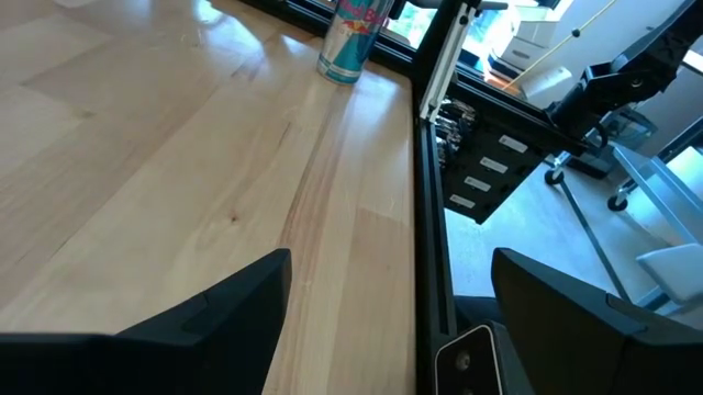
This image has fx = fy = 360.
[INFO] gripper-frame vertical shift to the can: up by 3.7 inches
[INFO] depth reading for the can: 14.3 inches
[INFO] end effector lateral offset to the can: left by 0.3 inches
